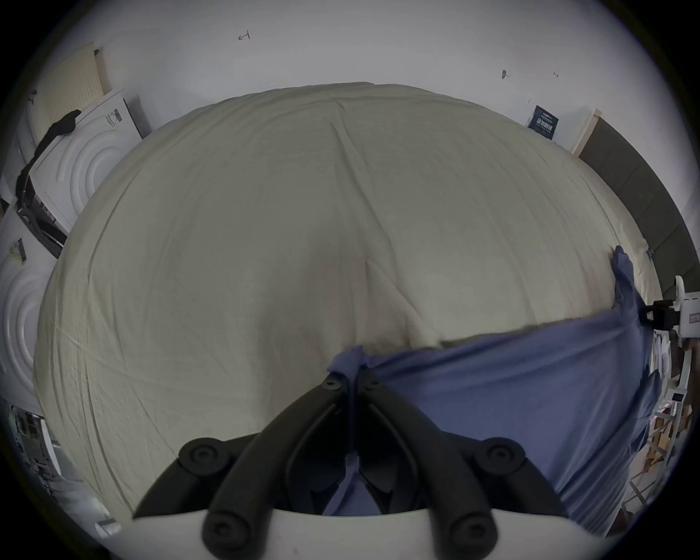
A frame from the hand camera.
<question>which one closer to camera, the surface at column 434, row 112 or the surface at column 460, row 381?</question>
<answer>surface at column 460, row 381</answer>
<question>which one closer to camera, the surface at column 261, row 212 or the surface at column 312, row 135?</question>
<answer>surface at column 261, row 212</answer>
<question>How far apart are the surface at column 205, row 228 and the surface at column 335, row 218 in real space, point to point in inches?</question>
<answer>4.9</answer>
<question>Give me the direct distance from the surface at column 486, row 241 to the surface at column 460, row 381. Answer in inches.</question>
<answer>4.8</answer>
